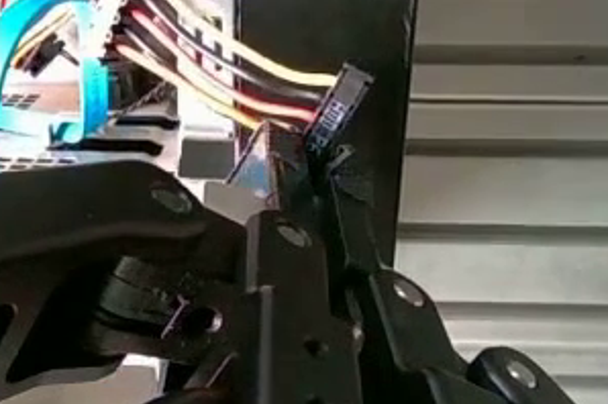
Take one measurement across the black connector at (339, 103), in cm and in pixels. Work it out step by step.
True size ≈ 1.9 cm
Edge pixels: (310, 154), (360, 70)
Size in the image = √((360 - 310)² + (154 - 70)²) = 98 px
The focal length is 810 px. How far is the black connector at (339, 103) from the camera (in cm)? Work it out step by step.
Depth = focal length · true size / size in the image = 810 · 1.9 / 98 = 15.7 cm
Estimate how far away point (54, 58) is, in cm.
32.6
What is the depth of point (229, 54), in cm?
16.5
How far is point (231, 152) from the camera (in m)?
0.177
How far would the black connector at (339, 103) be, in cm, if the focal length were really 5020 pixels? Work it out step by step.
Depth = focal length · true size / size in the image = 5020 · 1.9 / 98 = 97.3 cm
